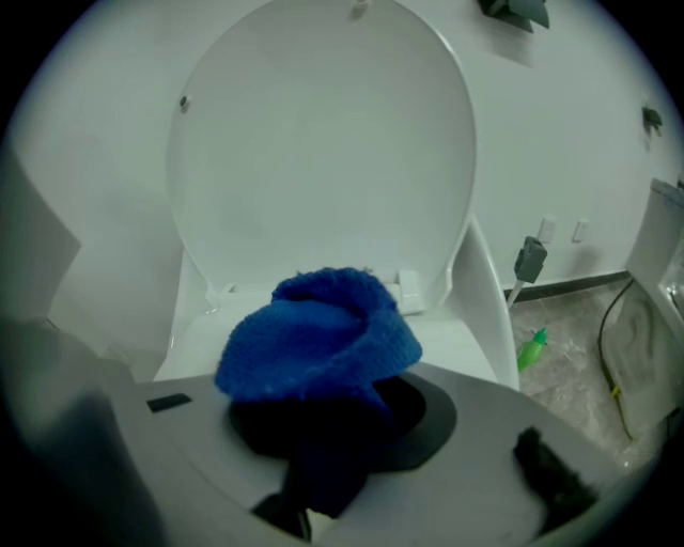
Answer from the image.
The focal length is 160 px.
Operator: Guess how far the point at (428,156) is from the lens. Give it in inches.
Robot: 4 inches.
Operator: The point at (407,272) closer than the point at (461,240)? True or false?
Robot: False.
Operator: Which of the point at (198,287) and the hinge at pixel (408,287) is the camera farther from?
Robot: The point at (198,287).
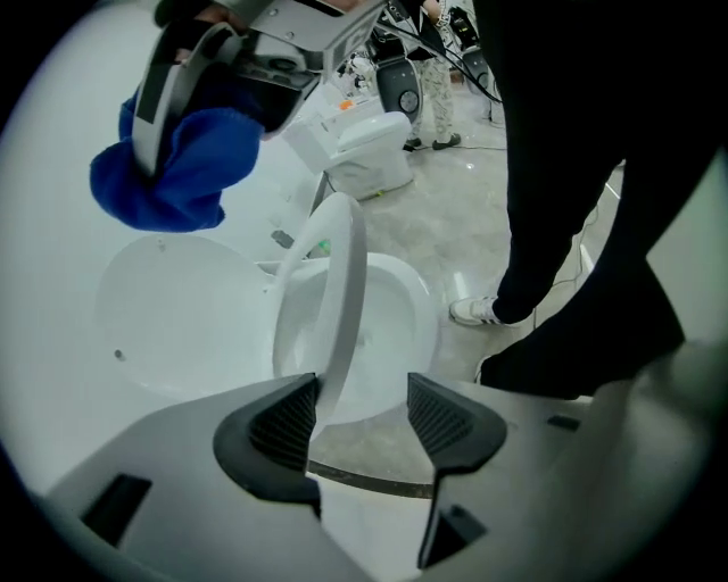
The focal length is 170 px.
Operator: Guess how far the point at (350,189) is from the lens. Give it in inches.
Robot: 44 inches.
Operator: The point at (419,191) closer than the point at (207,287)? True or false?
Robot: False.
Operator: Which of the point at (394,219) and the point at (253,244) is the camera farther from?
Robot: The point at (394,219).
